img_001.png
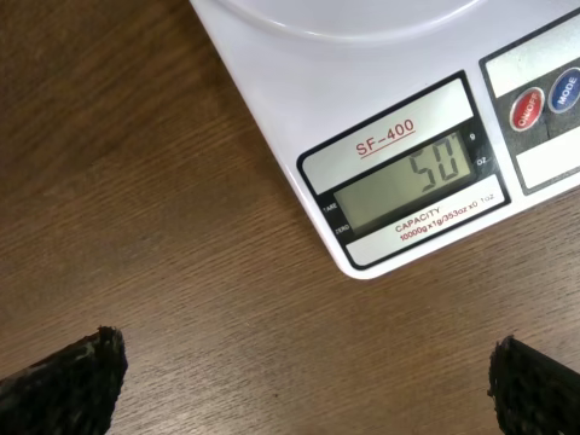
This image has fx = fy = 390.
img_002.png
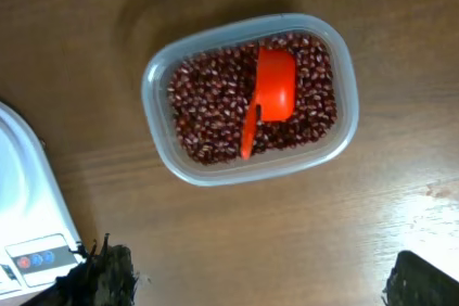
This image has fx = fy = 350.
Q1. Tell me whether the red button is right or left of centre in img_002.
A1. Left

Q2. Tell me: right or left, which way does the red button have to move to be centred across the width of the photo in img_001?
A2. Left

